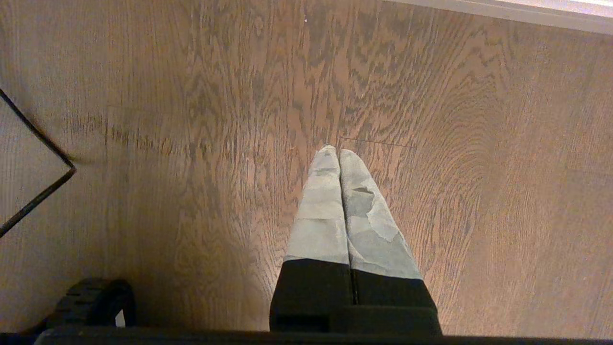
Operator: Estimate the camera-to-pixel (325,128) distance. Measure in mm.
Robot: 506
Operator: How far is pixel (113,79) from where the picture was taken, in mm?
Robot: 488
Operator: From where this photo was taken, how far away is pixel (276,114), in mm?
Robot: 501
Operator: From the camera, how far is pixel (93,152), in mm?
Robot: 509
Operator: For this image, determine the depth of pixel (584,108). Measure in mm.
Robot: 510
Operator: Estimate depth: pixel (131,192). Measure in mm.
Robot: 521
